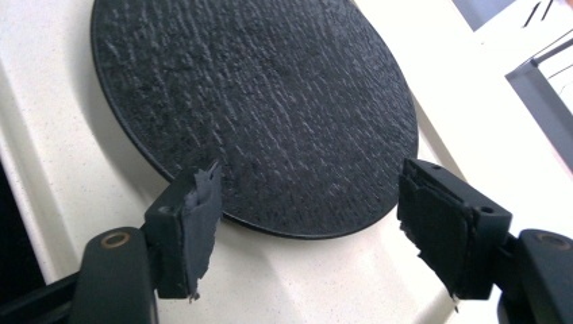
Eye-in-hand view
### Give the pixel coordinates of the plate. Not visible? Then just say skip.
(249, 101)

### Need depth of the spot at pixel (264, 145) from the camera. Don't use digits.
One hundred sixty-five millimetres.

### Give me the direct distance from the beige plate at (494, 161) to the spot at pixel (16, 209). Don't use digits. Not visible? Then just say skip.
skip

### Please tell me the depth of the spot at pixel (252, 120) as seen from the camera. Don't use digits.
One hundred sixty-nine millimetres.

